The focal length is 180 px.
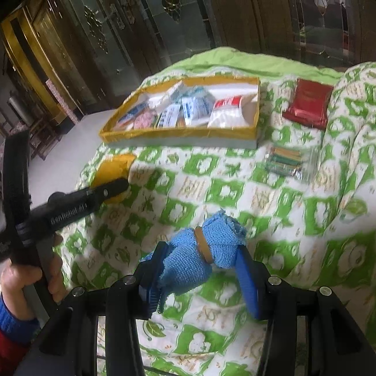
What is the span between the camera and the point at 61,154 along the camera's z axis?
1740 mm

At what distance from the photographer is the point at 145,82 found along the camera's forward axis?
451 mm

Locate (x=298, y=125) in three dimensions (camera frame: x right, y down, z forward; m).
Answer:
(0.175, -0.106, 0.234)

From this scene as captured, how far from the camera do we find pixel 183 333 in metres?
0.13

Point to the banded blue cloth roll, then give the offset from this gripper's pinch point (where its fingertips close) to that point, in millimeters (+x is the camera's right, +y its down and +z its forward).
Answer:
(202, 251), offset (-2, -9, -31)

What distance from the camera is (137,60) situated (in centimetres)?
116.2

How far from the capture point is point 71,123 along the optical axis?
2.13m

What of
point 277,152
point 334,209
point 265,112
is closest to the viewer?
point 334,209

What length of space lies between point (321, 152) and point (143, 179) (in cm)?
24.9

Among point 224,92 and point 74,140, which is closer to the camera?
point 224,92

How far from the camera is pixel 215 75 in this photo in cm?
33.3

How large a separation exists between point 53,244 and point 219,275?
179 mm

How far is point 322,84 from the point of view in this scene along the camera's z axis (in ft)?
0.80

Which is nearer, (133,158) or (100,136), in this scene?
(133,158)

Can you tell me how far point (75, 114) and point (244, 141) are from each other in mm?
2802

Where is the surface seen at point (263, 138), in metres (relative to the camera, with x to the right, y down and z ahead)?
(0.112, -0.076, 0.242)

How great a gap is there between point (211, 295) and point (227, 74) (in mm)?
408

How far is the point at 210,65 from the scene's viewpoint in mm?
359
